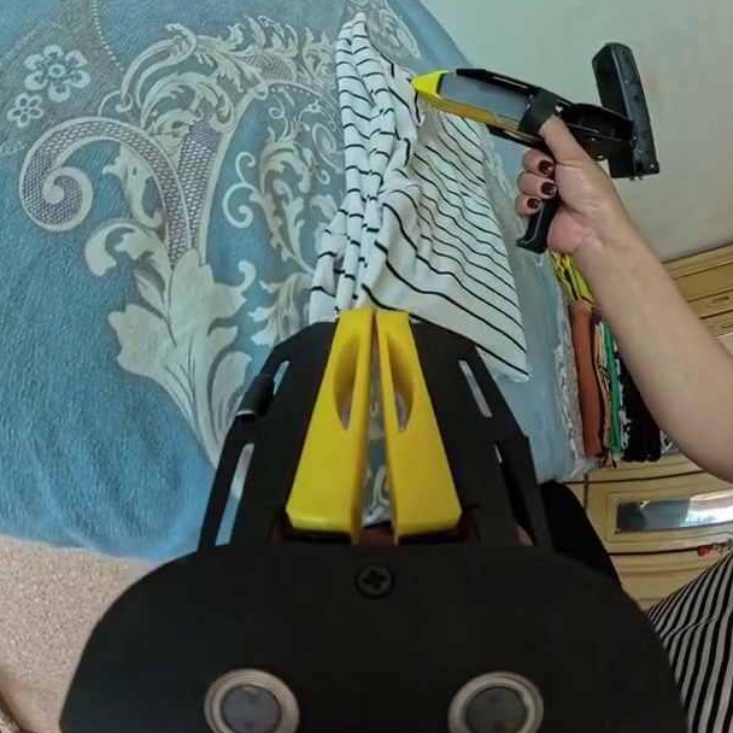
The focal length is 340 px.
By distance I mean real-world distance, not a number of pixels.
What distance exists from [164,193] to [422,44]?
3.268 ft

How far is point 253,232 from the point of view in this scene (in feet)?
0.863

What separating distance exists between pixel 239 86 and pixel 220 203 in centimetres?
15.9

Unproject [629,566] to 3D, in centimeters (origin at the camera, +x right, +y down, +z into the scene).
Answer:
(203.0, 164.8, 192.9)

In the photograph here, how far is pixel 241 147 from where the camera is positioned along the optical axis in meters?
0.262

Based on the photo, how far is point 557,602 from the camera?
4.6cm

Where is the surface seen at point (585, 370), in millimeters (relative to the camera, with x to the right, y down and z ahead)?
(956, 42, 1306)

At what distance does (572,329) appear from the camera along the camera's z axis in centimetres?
138.4

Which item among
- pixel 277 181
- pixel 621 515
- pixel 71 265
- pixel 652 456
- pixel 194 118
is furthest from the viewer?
pixel 621 515

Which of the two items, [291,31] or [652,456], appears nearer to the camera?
[291,31]

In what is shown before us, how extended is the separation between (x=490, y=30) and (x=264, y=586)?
1.675 m

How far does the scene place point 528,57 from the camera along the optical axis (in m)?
0.952

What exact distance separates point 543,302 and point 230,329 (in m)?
1.071

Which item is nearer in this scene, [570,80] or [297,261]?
[297,261]

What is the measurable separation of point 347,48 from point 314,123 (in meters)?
0.222

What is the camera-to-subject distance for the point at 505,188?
0.961 metres

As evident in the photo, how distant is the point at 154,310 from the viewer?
20.2 centimetres

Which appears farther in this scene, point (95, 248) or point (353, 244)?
point (353, 244)

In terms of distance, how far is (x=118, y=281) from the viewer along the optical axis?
183mm

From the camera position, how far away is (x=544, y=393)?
845 millimetres

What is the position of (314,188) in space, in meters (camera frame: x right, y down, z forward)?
(-0.059, -0.194, 0.337)

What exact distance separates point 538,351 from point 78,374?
37.92 inches

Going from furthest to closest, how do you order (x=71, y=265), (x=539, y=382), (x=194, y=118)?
1. (x=539, y=382)
2. (x=194, y=118)
3. (x=71, y=265)
